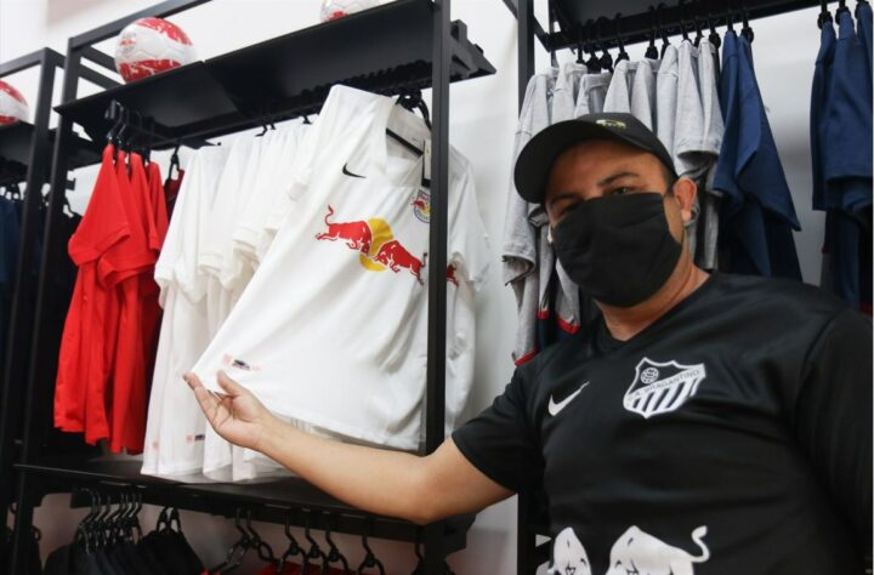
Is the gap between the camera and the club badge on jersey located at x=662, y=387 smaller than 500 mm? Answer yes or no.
no
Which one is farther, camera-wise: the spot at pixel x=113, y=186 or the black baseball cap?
the spot at pixel x=113, y=186
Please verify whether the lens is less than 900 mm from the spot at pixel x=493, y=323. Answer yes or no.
no
